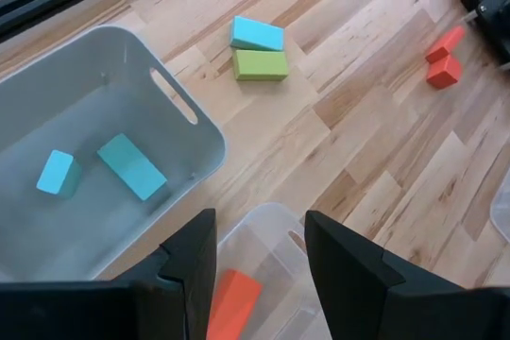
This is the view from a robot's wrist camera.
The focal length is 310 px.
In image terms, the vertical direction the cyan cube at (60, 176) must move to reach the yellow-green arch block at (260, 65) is up.
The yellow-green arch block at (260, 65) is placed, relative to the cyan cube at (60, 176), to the right in this shot.
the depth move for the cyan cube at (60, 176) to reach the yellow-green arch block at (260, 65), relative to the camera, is farther
